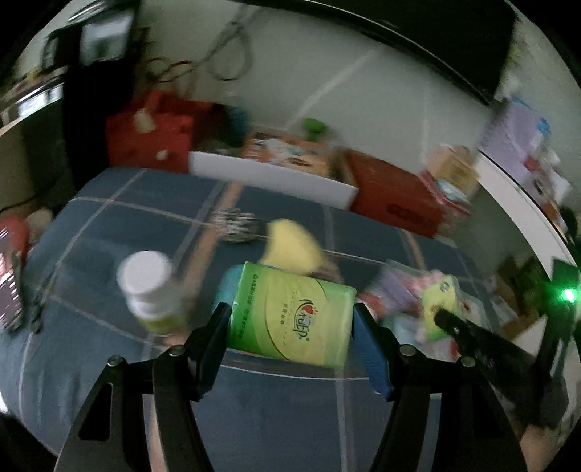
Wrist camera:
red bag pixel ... 152,130
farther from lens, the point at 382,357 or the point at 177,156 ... The point at 177,156.
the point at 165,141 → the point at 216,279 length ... 39.1 cm.
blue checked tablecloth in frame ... YES.
